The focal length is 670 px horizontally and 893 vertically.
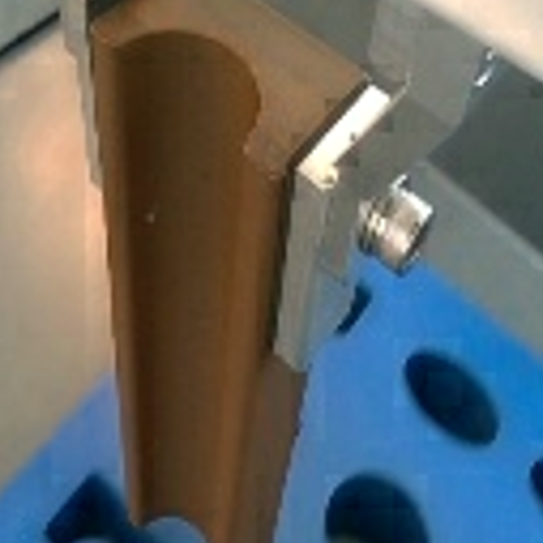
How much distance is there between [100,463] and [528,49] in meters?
0.228

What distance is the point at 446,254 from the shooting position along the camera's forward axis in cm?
43.0

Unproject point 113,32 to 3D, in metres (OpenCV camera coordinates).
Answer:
(-0.030, -0.034, 0.126)

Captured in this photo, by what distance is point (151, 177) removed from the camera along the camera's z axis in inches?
5.64

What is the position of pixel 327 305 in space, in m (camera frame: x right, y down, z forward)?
(0.010, 0.005, 0.124)

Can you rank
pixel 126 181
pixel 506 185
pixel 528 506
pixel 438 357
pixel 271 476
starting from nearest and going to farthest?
pixel 126 181 < pixel 271 476 < pixel 528 506 < pixel 438 357 < pixel 506 185

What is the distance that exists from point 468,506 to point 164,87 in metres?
0.213

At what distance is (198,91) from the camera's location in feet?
0.434

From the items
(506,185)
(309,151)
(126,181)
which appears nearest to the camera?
(309,151)

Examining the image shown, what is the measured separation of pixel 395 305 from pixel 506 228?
5.66 inches

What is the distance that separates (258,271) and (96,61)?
0.044 meters

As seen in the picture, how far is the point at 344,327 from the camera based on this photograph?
1.129ft

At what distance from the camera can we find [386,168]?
0.361 ft

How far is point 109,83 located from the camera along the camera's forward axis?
0.128 m

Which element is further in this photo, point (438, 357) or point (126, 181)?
point (438, 357)

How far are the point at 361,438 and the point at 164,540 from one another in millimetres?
94

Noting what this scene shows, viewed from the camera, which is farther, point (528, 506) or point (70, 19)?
point (528, 506)

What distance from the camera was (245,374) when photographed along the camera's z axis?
0.442 ft

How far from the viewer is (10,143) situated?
1.393 feet

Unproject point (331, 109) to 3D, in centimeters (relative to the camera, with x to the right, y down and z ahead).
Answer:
(1.0, -2.0, 11.8)

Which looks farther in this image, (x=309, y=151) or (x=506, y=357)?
(x=506, y=357)

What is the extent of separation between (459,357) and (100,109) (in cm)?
23.6

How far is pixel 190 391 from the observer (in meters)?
0.175
